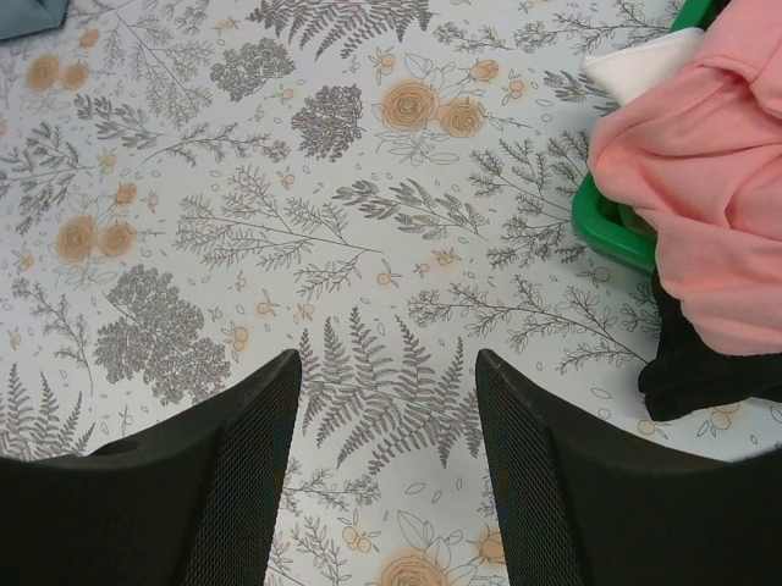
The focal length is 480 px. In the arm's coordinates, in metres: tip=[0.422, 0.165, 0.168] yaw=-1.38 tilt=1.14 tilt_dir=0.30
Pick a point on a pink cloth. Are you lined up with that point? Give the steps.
Pink cloth: pixel (690, 153)
Spot straight below the gripper: (450, 390)
Error right in the picture ≈ 0.113 m
Error up in the picture ≈ 0.086 m
Picture right, in the arm's axes = (cos(yaw), sin(yaw)) = (cos(-1.38), sin(-1.38)) = (0.190, -0.982)
Picture up, in the arm's axes = (-sin(yaw), cos(yaw)) = (0.982, 0.190)
Move = error right · picture right + error up · picture up = 0.113 · (0.190, -0.982) + 0.086 · (0.982, 0.190) = (0.106, -0.095) m
Target = tip + move = (0.422, 0.165) + (0.106, -0.095) = (0.528, 0.070) m
Length of the move = √(0.106² + (-0.095)²) = 0.142 m
Lined up (within 0.02 m)? 0.142 ≥ 0.02, so no
